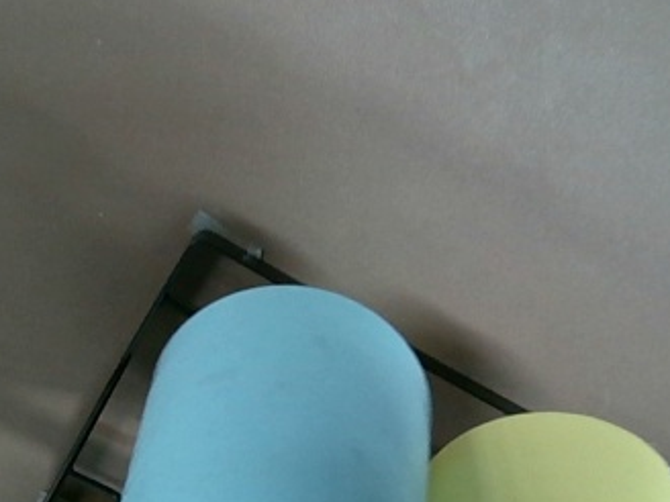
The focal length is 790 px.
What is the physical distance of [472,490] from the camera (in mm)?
211

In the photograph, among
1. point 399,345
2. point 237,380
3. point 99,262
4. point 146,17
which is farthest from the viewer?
point 99,262

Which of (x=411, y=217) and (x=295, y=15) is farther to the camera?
(x=411, y=217)

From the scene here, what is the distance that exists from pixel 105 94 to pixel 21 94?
28 mm

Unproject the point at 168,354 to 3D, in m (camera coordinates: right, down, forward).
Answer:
(-0.040, 0.025, 0.191)

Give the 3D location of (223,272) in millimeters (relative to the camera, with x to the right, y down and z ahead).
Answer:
(-40, 8, 282)

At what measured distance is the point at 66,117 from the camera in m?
0.267

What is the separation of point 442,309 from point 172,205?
105 mm

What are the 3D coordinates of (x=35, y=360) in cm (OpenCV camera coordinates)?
(-11.1, 4.1, 28.9)

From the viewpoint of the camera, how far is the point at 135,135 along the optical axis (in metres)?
0.270

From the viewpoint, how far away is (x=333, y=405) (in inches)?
6.49

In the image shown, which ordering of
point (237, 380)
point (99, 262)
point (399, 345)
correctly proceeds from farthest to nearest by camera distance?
point (99, 262), point (399, 345), point (237, 380)

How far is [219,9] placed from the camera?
261 millimetres

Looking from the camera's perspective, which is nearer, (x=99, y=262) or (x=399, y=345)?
(x=399, y=345)

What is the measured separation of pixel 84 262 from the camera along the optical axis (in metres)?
0.281

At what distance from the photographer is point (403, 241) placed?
0.287m

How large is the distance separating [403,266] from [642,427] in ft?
0.388

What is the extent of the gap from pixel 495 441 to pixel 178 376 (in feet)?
0.306

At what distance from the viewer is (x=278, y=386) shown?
165mm

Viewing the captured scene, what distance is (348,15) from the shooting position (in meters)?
0.264

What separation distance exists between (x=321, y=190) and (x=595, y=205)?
99 mm

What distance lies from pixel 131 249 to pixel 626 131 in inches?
7.08

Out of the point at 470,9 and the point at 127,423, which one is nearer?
the point at 470,9
